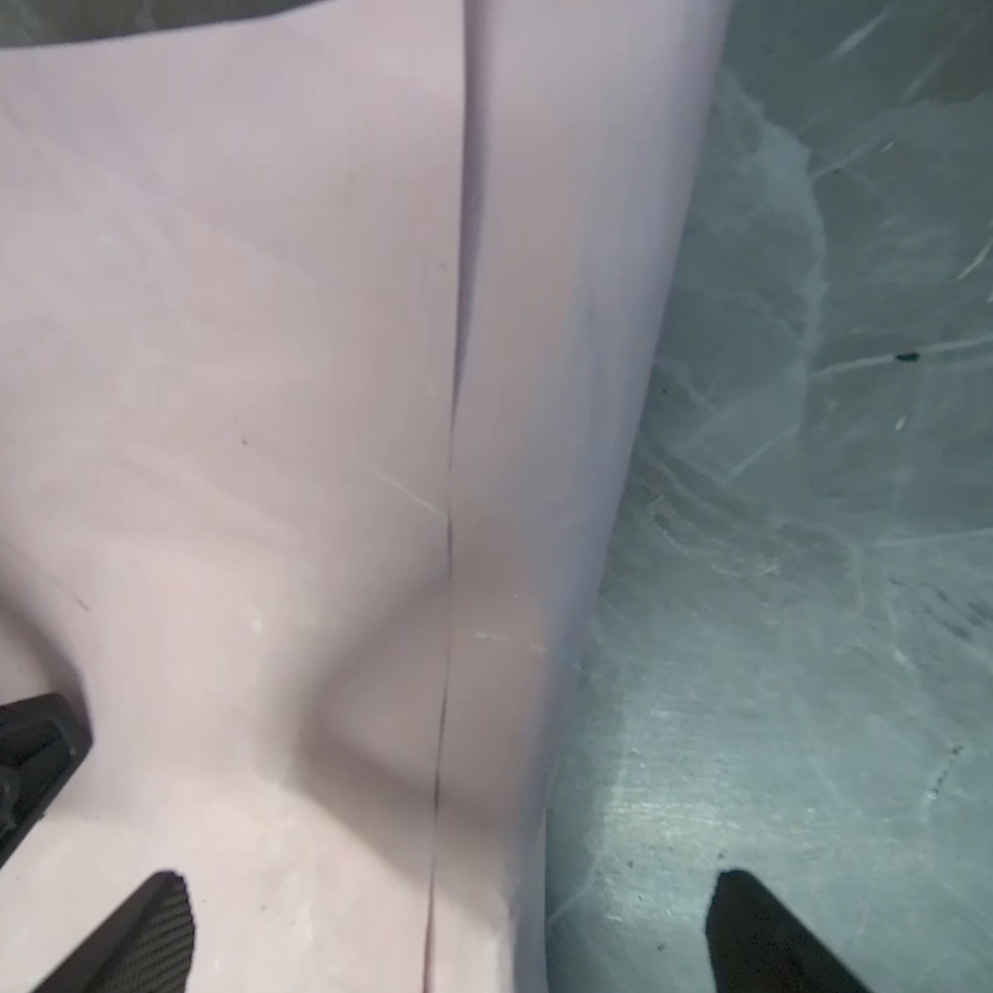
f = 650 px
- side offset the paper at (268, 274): Left 0.026 meters.
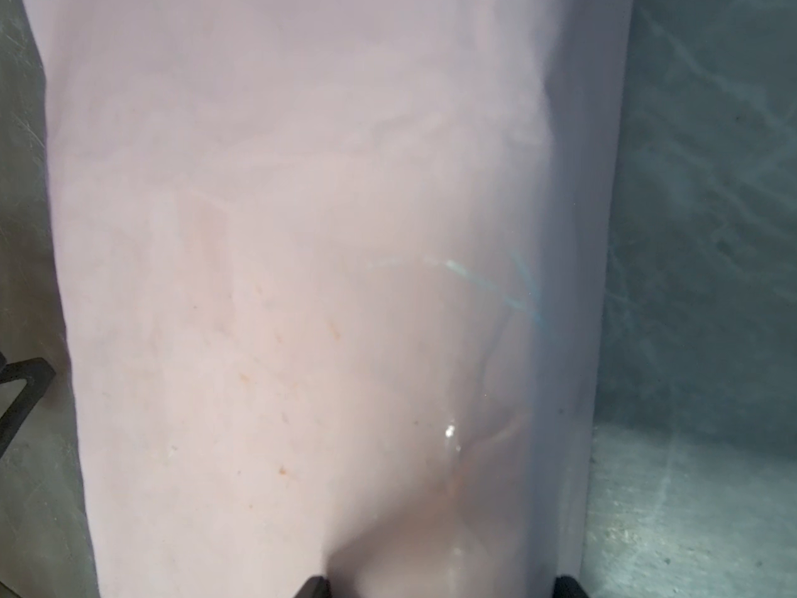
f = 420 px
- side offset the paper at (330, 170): Left 0.016 meters.
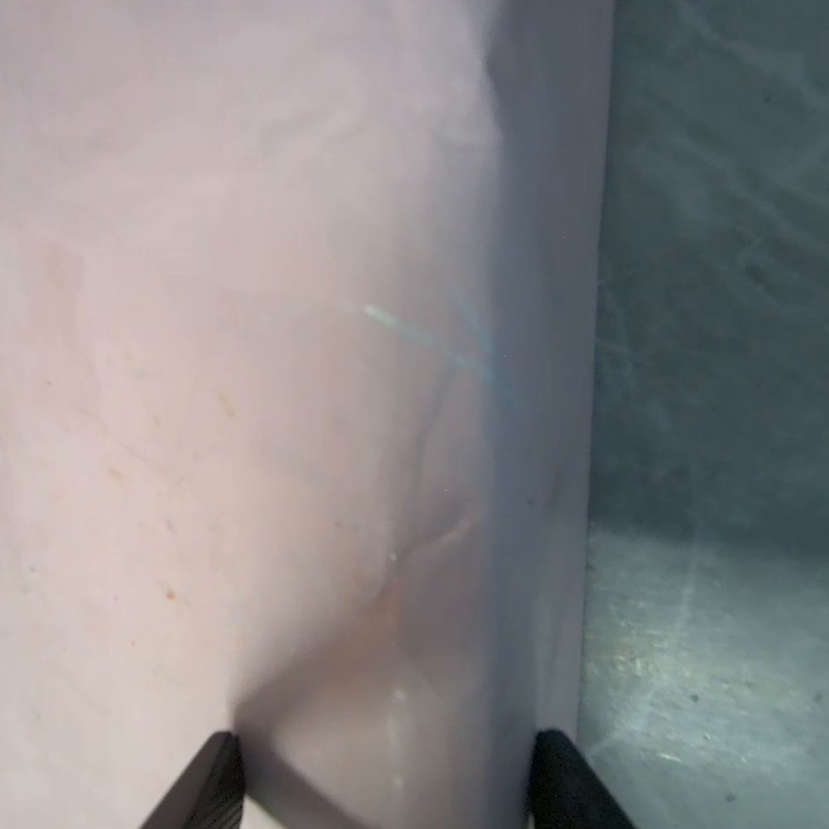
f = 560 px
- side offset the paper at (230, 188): Left 0.017 meters.
